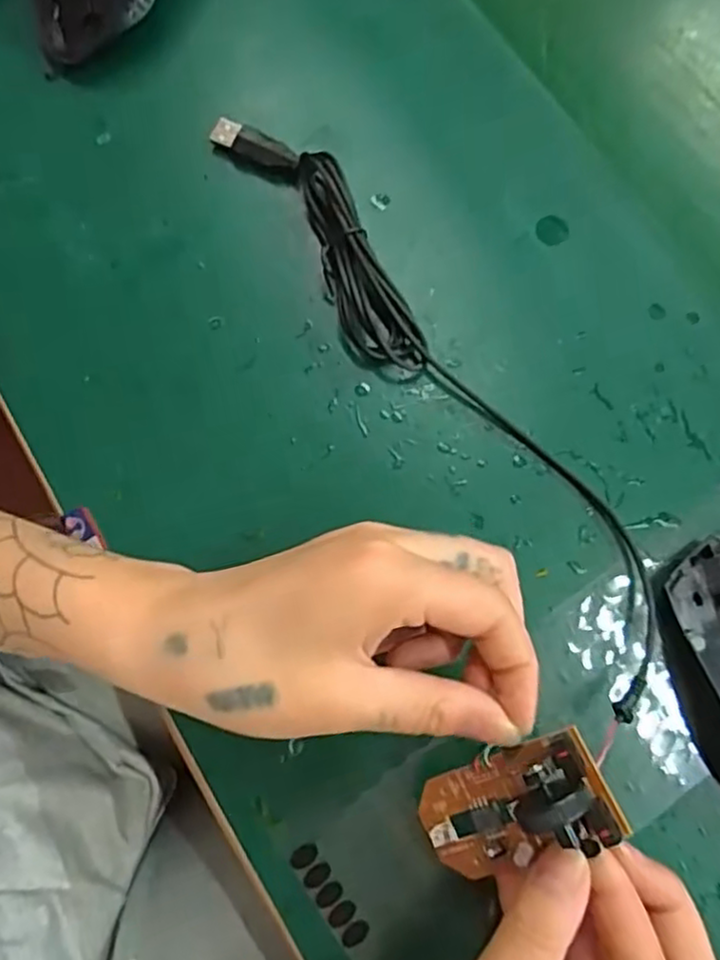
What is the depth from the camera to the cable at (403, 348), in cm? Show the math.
Opposite edges: (223, 119), (643, 695)
Real span across the view ≈ 30.7 cm
Span in pixels = √((643 - 223)² + (695 - 119)²) = 713 px
Focal length ≈ 680 px
Depth = focal length × real span / span in pixels = 680 × 30.7 / 713 = 29.3 cm
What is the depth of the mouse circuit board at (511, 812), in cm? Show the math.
Opposite edges: (428, 839), (608, 786)
Real span across the view ≈ 6.2 cm
Span in pixels = √((608 - 428)² + (839 - 786)²) = 188 px
Depth = focal length × real span / span in pixels = 680 × 6.2 / 188 = 22.4 cm
